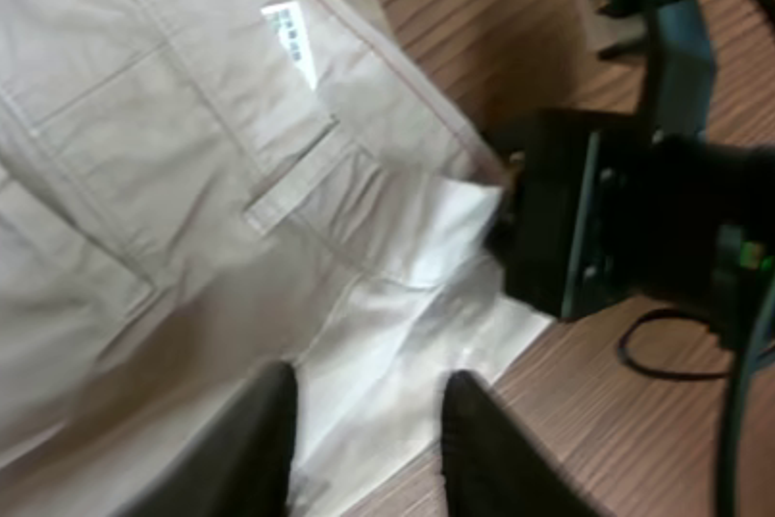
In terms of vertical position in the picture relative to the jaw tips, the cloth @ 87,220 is further up.
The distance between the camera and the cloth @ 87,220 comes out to 24 centimeters.
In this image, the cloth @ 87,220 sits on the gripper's left.
